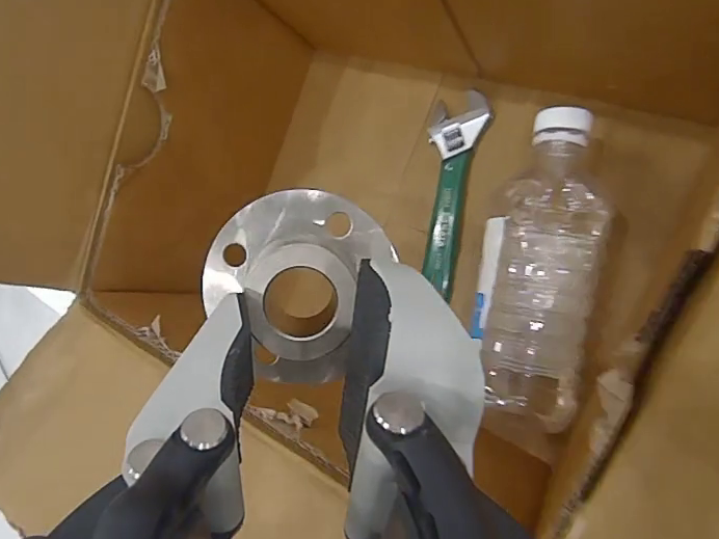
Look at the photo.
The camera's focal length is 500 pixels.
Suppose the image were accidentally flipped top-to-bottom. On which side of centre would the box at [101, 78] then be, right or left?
Left
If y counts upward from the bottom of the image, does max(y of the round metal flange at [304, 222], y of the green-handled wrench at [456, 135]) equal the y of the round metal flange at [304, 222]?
No
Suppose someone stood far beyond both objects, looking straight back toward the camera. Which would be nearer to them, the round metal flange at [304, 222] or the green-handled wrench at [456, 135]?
The green-handled wrench
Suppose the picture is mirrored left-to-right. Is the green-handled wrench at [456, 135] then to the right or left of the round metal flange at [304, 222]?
Left
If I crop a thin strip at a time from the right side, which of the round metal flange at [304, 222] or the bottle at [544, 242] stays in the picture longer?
The round metal flange
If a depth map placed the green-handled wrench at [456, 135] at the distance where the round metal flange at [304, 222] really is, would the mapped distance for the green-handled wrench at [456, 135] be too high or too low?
Too low
